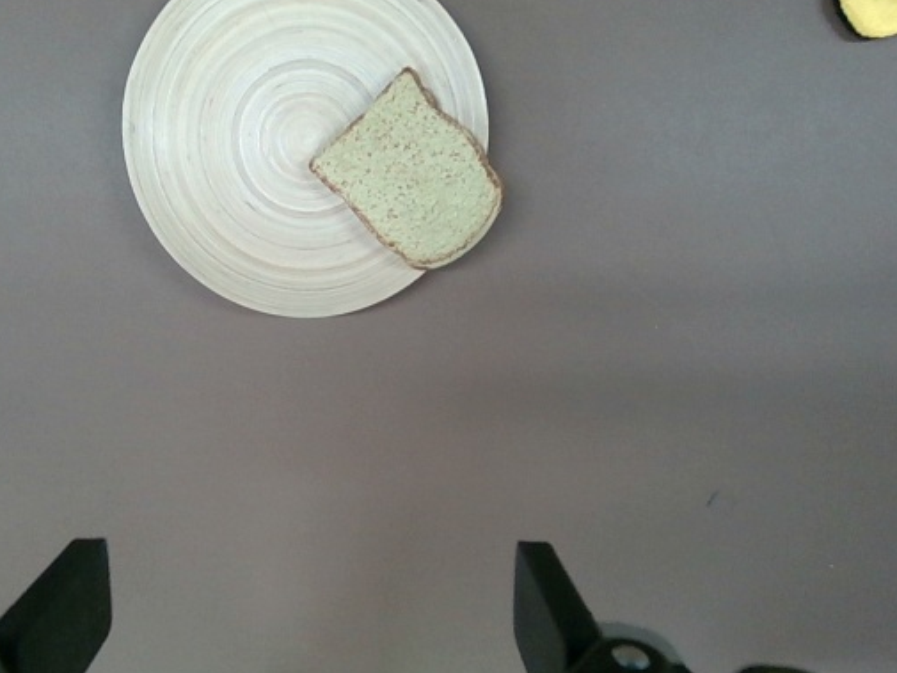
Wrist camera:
forward reach from fingertips to the bread @ column 407, row 167	41 cm
the bread @ column 407, row 167 vertical misalignment, end effector frame	up 15 cm
the bread @ column 407, row 167 sideways distance from gripper	right 5 cm
